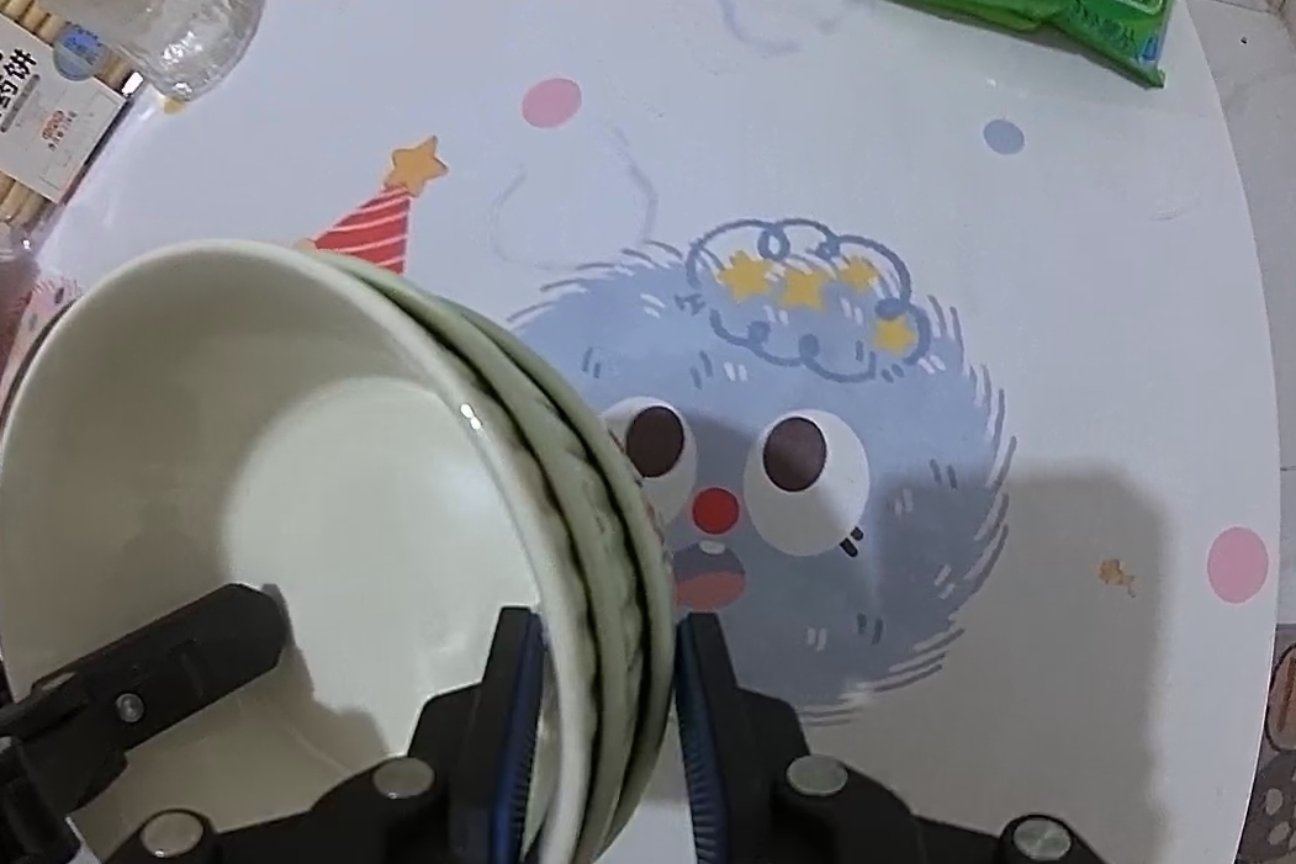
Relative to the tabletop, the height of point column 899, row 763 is 0.0cm.
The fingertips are 11.0cm off the tabletop.
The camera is 23.7cm above the tabletop.
